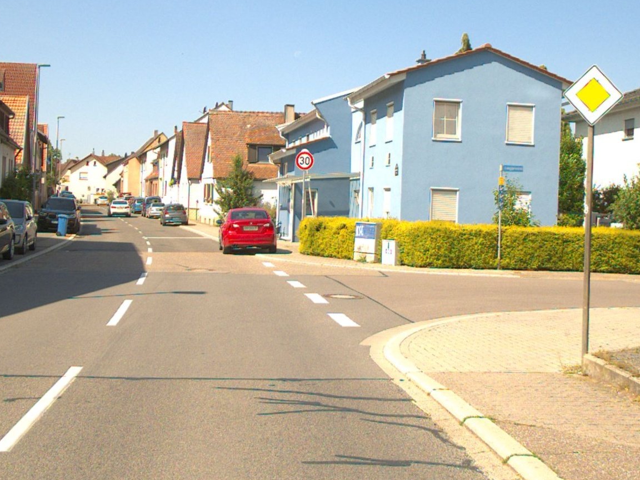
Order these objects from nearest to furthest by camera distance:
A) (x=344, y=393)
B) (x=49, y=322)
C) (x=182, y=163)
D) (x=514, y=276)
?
(x=344, y=393) < (x=49, y=322) < (x=514, y=276) < (x=182, y=163)

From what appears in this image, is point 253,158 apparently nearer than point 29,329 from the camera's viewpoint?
No

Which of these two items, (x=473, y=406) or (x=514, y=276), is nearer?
(x=473, y=406)

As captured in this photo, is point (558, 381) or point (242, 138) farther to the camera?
point (242, 138)

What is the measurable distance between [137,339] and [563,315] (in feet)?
23.4

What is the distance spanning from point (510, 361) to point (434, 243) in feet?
49.8

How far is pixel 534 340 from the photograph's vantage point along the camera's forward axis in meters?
11.2

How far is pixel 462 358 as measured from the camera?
9413 mm

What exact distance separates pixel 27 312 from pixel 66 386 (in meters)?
5.32

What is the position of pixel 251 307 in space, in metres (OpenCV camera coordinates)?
(-1.07, 1.01, 14.11)

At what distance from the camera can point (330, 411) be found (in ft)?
23.2

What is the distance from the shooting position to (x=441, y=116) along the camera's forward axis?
2967 centimetres

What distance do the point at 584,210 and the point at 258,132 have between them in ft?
93.7

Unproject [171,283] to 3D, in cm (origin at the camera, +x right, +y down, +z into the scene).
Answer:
(-301, 83, 1811)

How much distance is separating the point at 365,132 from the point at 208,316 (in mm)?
22674

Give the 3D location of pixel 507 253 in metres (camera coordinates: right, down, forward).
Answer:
(5.08, 0.34, 24.52)

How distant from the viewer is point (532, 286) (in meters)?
19.8

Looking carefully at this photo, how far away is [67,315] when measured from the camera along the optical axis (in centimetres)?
1260

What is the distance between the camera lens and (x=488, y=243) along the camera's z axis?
2439cm

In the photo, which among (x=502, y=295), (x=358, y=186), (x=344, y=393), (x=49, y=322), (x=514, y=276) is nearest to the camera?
(x=344, y=393)

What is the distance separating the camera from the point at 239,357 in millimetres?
9327

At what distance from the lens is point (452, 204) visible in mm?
29671

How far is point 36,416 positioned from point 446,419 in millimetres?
3042
